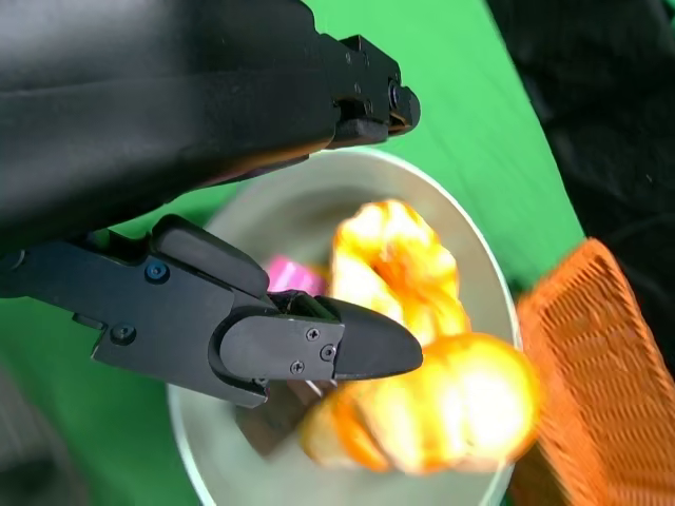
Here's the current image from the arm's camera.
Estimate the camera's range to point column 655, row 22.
672 millimeters
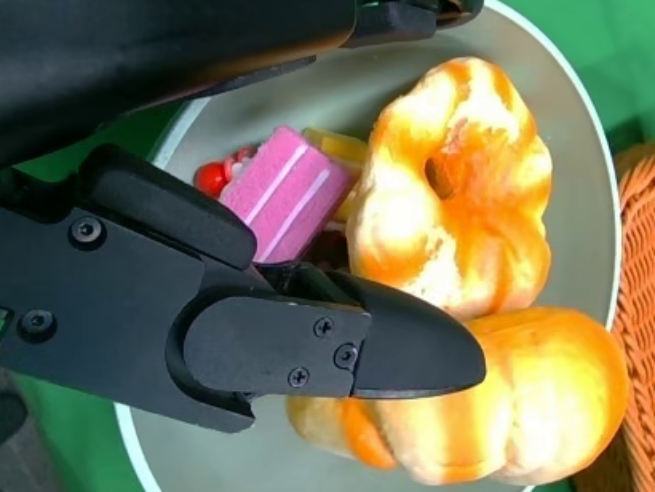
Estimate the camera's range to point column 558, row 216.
270 millimeters
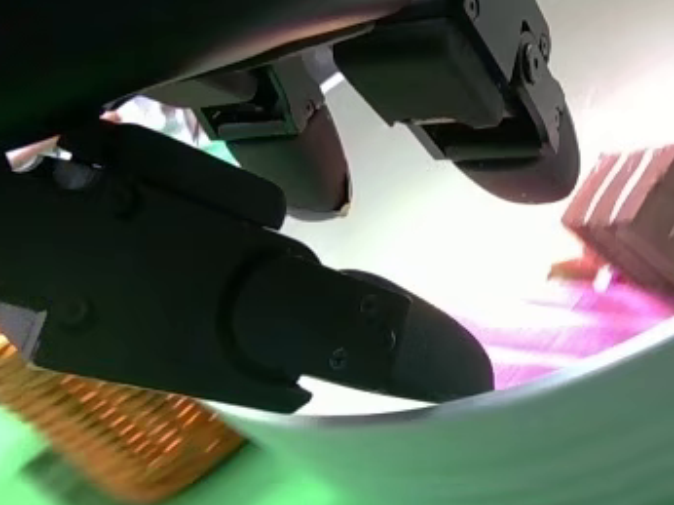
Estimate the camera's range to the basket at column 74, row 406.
273 millimeters
